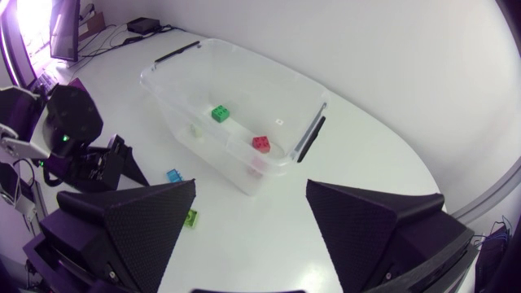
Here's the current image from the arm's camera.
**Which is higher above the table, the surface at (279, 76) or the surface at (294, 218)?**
surface at (279, 76)

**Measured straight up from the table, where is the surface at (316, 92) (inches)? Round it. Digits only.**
7

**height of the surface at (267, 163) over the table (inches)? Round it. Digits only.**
7

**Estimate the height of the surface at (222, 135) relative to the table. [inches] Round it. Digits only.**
7

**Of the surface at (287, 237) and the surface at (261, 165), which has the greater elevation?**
surface at (261, 165)

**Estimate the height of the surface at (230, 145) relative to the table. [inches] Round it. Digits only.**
7

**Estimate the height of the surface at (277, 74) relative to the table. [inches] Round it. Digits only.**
6

